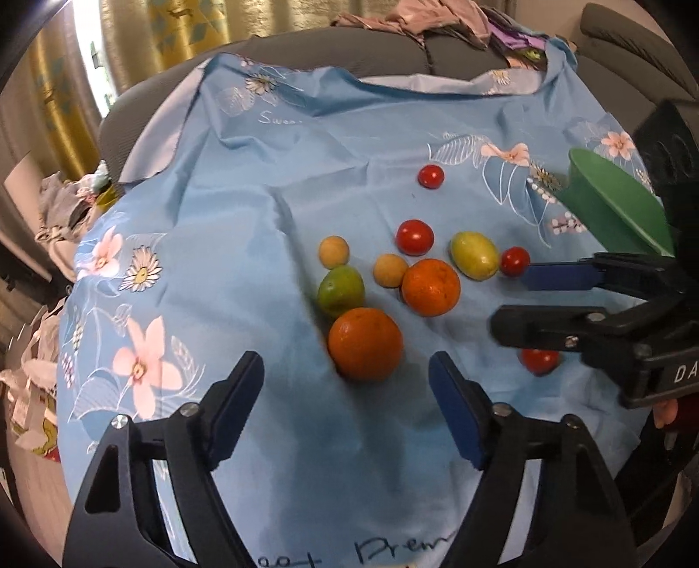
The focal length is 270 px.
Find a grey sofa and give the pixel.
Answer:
(305, 47)

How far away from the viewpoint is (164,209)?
0.893 feet

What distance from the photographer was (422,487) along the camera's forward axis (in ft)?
0.329

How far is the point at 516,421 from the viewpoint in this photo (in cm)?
6.4

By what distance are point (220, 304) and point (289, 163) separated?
0.178 meters

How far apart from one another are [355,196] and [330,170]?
0.126 ft

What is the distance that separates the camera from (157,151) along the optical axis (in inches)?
14.36

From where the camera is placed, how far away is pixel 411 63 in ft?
1.455

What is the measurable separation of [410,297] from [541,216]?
19.2 cm

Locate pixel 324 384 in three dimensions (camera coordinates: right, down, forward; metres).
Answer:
(-0.014, 0.054, 0.139)

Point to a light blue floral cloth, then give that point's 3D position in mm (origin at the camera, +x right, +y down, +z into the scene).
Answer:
[271, 184], at (-81, -103, 252)

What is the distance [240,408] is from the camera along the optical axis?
0.275 feet

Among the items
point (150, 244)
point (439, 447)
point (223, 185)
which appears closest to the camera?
point (439, 447)

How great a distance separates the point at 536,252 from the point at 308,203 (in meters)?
0.238

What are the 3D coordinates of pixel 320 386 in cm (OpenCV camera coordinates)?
(-1.6, 5.6, 14.0)

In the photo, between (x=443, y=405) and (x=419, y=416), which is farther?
(x=419, y=416)

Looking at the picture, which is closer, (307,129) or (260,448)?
(260,448)

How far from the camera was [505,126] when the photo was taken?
0.365 metres

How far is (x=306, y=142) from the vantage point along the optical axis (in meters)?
0.294
